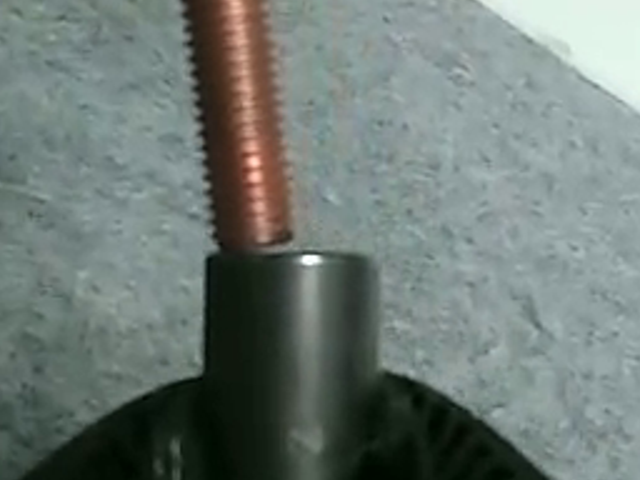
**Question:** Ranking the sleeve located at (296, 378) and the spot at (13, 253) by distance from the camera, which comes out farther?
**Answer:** The spot at (13, 253)

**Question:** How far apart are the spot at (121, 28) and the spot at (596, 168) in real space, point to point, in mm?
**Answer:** 183 mm

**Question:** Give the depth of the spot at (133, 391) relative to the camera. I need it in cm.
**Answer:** 26.4 cm

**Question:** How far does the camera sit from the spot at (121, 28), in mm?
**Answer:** 377 mm

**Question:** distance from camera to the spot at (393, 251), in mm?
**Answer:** 340 mm

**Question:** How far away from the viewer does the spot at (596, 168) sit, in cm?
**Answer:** 42.3 cm

